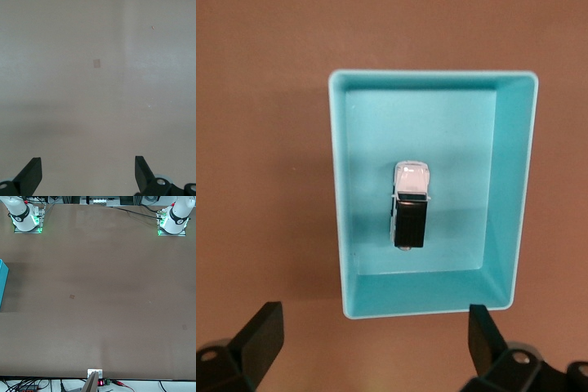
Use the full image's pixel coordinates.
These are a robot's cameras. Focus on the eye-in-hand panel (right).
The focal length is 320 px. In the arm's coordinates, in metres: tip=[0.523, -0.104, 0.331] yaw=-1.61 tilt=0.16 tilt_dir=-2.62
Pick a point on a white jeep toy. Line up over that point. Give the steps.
White jeep toy: pixel (410, 205)
Spot straight below the gripper: (371, 182)
Gap right in the image: about 0.052 m
Gap up in the image: about -0.019 m
Image right, in the arm's axes = (cos(yaw), sin(yaw)) = (cos(-1.61), sin(-1.61)) = (-0.039, -0.999)
Image up, in the arm's axes = (-sin(yaw), cos(yaw)) = (0.999, -0.039)
Move = gap right * image right + gap up * image up = 0.052 * (-0.039, -0.999) + (-0.019) * (0.999, -0.039) = (-0.021, -0.051) m
Goal = tip + move = (0.523, -0.104) + (-0.021, -0.051) = (0.502, -0.155) m
Length of the move = sqrt((-0.021)^2 + (-0.051)^2) = 0.055 m
Already lined up (within 0.02 m)? 0.055 >= 0.02, so no
